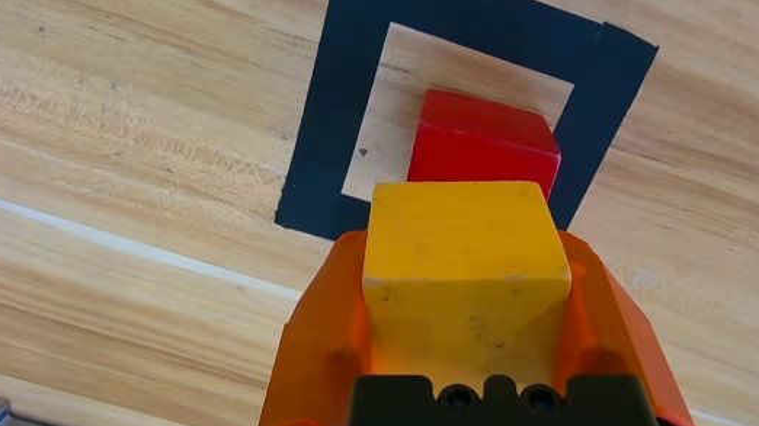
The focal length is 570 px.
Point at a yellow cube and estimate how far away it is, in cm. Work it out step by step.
Pixel: (464, 268)
Opposite edges: (362, 288), (572, 284)
Apparent size = sqrt((572 - 362)**2 + (288 - 284)**2) = 210 px
True size ~ 4.2 cm
Distance = focal length * true size / apparent size = 570 * 4.2 / 210 = 11.4 cm
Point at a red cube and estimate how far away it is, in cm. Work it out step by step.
Pixel: (482, 143)
Opposite edges: (416, 134), (560, 155)
Apparent size = sqrt((560 - 416)**2 + (155 - 134)**2) = 146 px
True size ~ 3.9 cm
Distance = focal length * true size / apparent size = 570 * 3.9 / 146 = 15.2 cm
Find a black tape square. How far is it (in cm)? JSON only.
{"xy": [482, 5], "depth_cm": 17.5}
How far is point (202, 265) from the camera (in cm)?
22.2
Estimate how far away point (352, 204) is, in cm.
20.7
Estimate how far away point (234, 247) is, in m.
0.218
